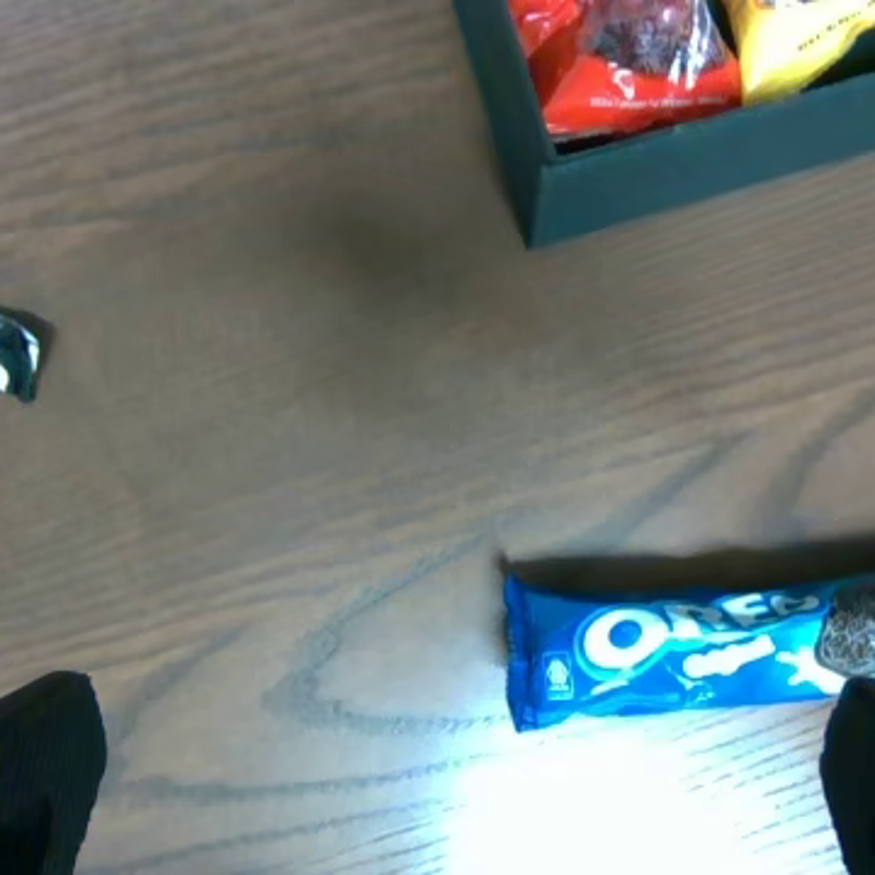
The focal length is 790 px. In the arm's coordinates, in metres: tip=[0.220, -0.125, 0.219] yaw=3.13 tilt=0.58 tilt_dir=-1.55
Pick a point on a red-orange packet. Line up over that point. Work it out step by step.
Red-orange packet: at (635, 71)
Going straight down, the gripper lands at: (464, 590)
Offset right in the image ≈ 0.060 m
Offset up in the image ≈ 0.188 m
Image right, in the arm's axes = (cos(yaw), sin(yaw)) = (cos(3.13), sin(3.13)) = (-1.000, 0.012)
Image up, in the arm's axes = (-sin(yaw), cos(yaw)) = (-0.012, -1.000)
Move = offset right * image right + offset up * image up = 0.060 * (-1.000, 0.012) + 0.188 * (-0.012, -1.000) = (-0.062, -0.187) m
Goal = tip + move = (0.220, -0.125) + (-0.062, -0.187) = (0.158, -0.312) m
Length of the move = sqrt((-0.062)^2 + (-0.187)^2) = 0.197 m
Already lined up (within 0.02 m)? 0.197 >= 0.02, so no
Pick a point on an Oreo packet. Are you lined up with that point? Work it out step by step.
Oreo packet: at (630, 655)
Going straight down, the gripper lands at: (464, 590)
Offset right in the image ≈ 0.059 m
Offset up in the image ≈ -0.019 m
Image right, in the arm's axes = (cos(yaw), sin(yaw)) = (cos(3.13), sin(3.13)) = (-1.000, 0.012)
Image up, in the arm's axes = (-sin(yaw), cos(yaw)) = (-0.012, -1.000)
Move = offset right * image right + offset up * image up = 0.059 * (-1.000, 0.012) + (-0.019) * (-0.012, -1.000) = (-0.059, 0.020) m
Goal = tip + move = (0.220, -0.125) + (-0.059, 0.020) = (0.161, -0.105) m
Length of the move = sqrt((-0.059)^2 + 0.020^2) = 0.062 m
Lined up (within 0.02 m)? 0.062 >= 0.02, so no
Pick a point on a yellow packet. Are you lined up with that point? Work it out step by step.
Yellow packet: at (781, 47)
Going straight down, the gripper lands at: (464, 590)
Offset right in the image ≈ 0.114 m
Offset up in the image ≈ 0.200 m
Image right, in the arm's axes = (cos(yaw), sin(yaw)) = (cos(3.13), sin(3.13)) = (-1.000, 0.012)
Image up, in the arm's axes = (-sin(yaw), cos(yaw)) = (-0.012, -1.000)
Move = offset right * image right + offset up * image up = 0.114 * (-1.000, 0.012) + 0.200 * (-0.012, -1.000) = (-0.116, -0.199) m
Goal = tip + move = (0.220, -0.125) + (-0.116, -0.199) = (0.104, -0.324) m
Length of the move = sqrt((-0.116)^2 + (-0.199)^2) = 0.230 m
Lined up (within 0.02 m)? 0.230 >= 0.02, so no
